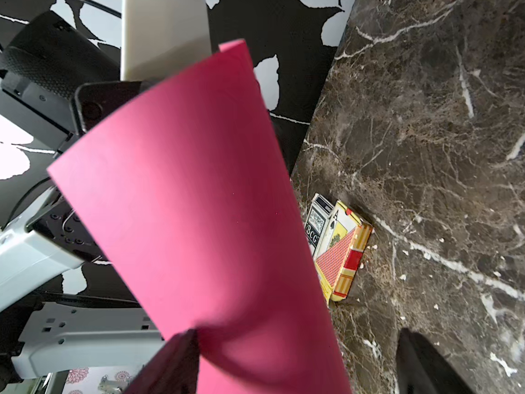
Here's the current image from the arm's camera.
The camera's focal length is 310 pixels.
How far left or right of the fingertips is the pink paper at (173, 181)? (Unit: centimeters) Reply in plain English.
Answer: The sideways correction needed to align the end effector with the pink paper at (173, 181) is 3.1 centimetres left.
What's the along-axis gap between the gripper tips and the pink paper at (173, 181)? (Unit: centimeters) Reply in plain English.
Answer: Only counting the approach direction, the pink paper at (173, 181) is forward of the fingertip plane by 0.6 centimetres.
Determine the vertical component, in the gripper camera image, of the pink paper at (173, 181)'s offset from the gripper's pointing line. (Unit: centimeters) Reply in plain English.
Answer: In the wrist view, the vertical jog that puts the tool tip in line with the pink paper at (173, 181) is 5.0 centimetres up.
